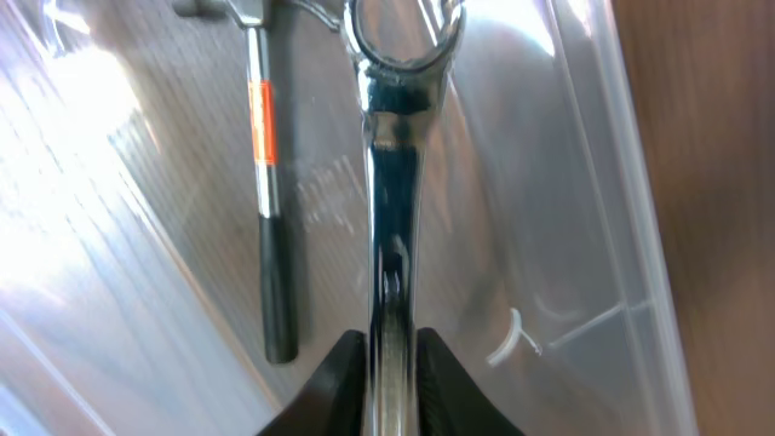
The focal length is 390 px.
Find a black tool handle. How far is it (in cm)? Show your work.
Position in the image: (279, 310)
Opposite edges: (260, 290), (291, 288)
Span in pixels = sqrt((291 - 260)**2 + (290 - 288)**2) = 31 px
Physical span ~ 1.6 cm
Distance from the camera = focal length * physical span / span in pixels = 390 * 1.6 / 31 = 20.1 cm
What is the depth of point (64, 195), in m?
0.180
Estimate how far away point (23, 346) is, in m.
0.196
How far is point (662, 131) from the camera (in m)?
0.224
